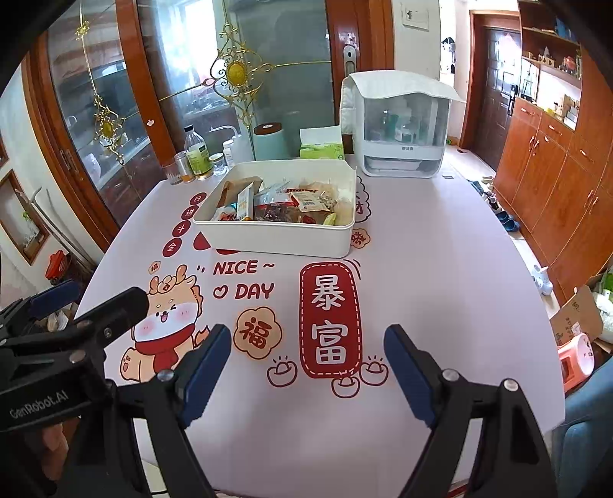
Relative to the camera, the surface at x=177, y=419 sits at a depth of 0.057 meters.
Measured point to point, the surface at x=488, y=317 and the surface at x=365, y=248 are 0.280 meters apart.
Of the two, the surface at x=244, y=362 and the surface at x=294, y=197, the one nearest the camera is the surface at x=244, y=362.
The distance between the lens and the surface at x=499, y=259 is 0.396 meters.
The scene depth at the surface at x=365, y=248 is 0.452 meters.
Along the camera's viewing axis, the surface at x=488, y=317 is 0.322 meters out.
The distance from the surface at x=177, y=419 to the surface at x=294, y=197 is 0.424 meters.
The distance from the camera to the surface at x=441, y=289 is 0.373 meters.
